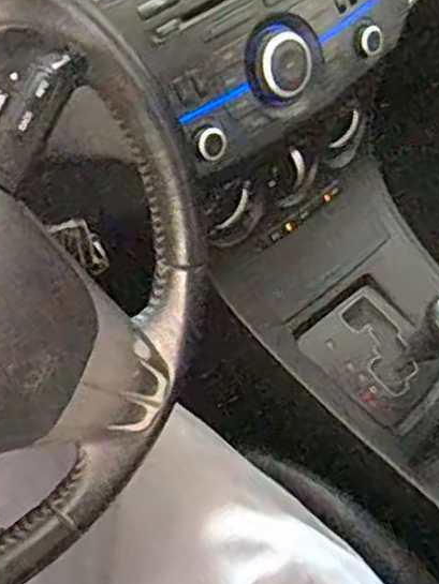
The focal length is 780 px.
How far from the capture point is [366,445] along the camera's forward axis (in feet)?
2.194

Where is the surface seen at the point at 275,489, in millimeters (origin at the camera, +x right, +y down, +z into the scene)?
(45, 159, 624)

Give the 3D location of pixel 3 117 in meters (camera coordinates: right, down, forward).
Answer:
(-0.103, -0.084, 0.375)

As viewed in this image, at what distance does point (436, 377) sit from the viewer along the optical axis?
0.709 m

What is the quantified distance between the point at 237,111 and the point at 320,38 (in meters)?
0.100

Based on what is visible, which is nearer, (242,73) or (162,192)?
(162,192)

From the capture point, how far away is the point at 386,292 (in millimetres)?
741

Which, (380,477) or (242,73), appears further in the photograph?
(380,477)

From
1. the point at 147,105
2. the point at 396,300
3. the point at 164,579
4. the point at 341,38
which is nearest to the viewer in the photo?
the point at 147,105

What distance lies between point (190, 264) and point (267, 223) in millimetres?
227

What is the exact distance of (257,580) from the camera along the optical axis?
1.791ft

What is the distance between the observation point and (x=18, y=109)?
0.377 meters

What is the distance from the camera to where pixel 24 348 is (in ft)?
1.418

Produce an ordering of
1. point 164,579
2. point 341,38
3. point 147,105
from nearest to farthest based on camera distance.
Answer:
point 147,105 → point 164,579 → point 341,38

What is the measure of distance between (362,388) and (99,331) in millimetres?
321

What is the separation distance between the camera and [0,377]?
42.7cm

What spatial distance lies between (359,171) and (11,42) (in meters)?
0.442

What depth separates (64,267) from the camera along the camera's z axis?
1.408 ft

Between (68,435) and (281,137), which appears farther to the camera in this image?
(281,137)

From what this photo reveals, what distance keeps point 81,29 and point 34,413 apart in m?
0.209

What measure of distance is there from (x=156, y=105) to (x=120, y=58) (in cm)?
3.4

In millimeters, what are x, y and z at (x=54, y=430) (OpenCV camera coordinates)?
(-97, 81, 455)

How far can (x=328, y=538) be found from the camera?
59.7cm
